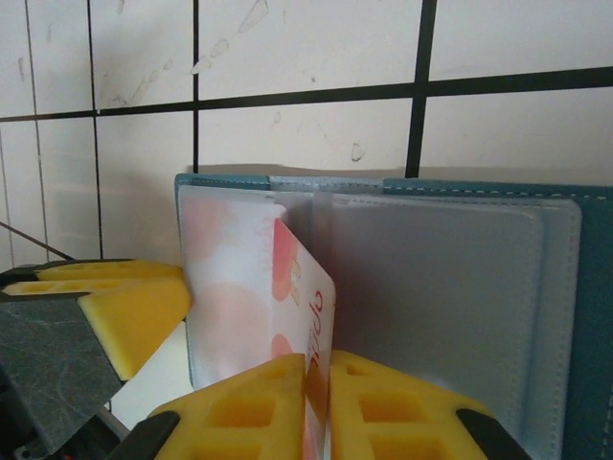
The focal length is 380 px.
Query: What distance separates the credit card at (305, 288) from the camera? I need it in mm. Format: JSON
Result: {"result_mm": 98}
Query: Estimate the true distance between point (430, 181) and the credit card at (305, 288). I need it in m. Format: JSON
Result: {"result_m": 0.044}
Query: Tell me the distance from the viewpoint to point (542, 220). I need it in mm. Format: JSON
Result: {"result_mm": 83}
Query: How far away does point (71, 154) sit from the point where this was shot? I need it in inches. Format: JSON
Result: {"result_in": 9.8}
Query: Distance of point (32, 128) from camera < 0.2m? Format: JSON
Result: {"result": false}
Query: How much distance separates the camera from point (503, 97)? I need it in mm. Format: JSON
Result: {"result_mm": 88}
